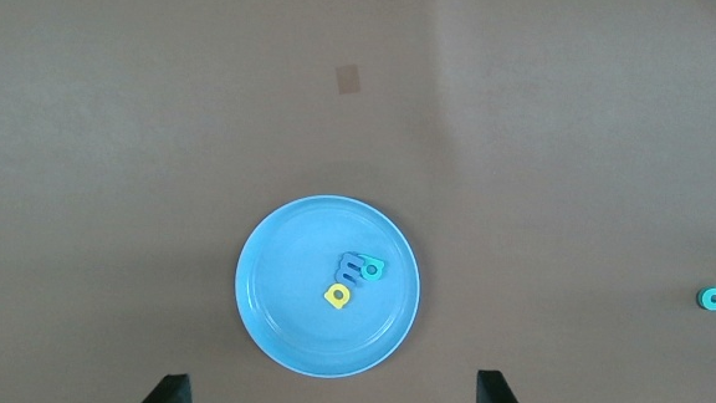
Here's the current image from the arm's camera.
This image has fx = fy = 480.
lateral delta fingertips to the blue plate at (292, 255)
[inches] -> left by 2.8 inches
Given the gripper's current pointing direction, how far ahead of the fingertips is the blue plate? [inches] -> 14.4 inches
